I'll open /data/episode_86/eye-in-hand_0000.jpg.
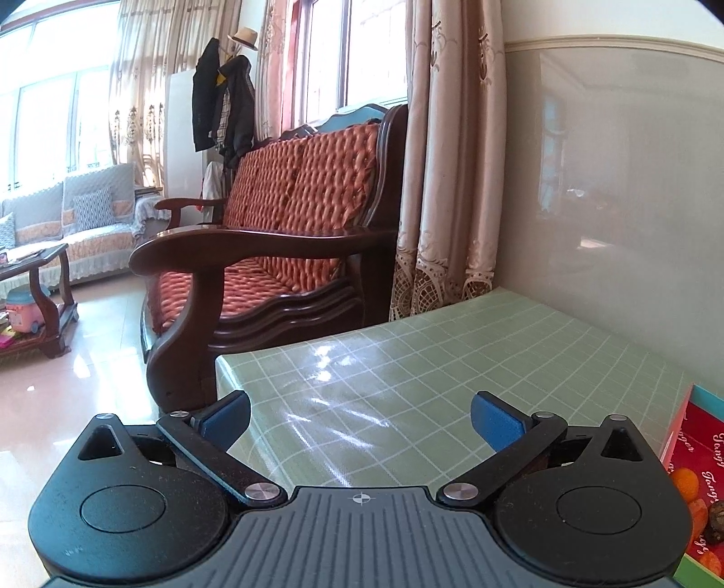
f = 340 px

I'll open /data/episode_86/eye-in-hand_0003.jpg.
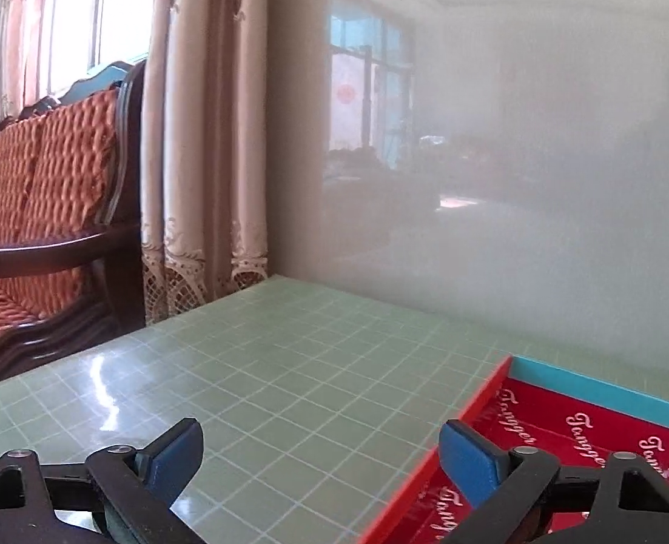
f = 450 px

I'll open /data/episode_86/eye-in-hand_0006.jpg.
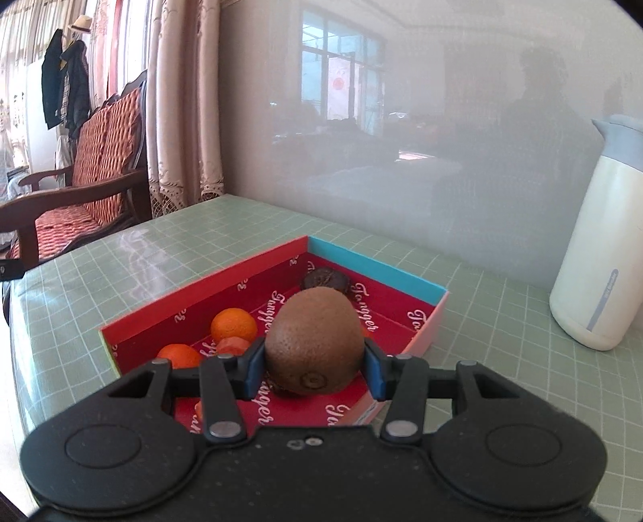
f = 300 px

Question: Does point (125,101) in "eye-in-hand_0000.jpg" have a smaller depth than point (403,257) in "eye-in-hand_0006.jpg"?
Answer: nope

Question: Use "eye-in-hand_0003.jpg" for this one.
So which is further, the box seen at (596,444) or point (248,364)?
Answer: point (248,364)

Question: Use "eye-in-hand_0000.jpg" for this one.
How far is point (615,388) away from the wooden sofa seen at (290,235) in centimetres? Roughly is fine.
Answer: 57 cm

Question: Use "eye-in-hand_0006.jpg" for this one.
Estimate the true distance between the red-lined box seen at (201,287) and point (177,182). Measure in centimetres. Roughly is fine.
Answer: 53 cm

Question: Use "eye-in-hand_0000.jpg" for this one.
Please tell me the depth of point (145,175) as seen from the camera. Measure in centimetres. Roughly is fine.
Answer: 247 cm

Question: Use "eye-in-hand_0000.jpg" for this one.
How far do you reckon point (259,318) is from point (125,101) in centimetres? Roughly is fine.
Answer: 319 cm

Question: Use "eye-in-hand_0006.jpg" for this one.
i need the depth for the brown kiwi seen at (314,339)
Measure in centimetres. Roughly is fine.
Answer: 11 cm

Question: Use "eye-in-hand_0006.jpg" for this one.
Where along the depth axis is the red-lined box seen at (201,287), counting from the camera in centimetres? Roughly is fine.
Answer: 24 cm

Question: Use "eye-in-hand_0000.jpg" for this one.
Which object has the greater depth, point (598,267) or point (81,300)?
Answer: point (81,300)

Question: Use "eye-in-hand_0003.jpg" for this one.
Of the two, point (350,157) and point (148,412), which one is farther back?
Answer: point (350,157)

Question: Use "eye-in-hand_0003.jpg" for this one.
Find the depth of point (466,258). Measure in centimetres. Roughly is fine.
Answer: 57 cm

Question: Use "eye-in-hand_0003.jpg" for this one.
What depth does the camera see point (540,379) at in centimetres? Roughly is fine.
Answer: 33 cm

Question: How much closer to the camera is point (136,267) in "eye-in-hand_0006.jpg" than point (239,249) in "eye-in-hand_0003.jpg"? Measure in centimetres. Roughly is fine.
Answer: 33 cm

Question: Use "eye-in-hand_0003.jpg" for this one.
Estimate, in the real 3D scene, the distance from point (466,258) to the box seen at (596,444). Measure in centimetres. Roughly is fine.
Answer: 31 cm

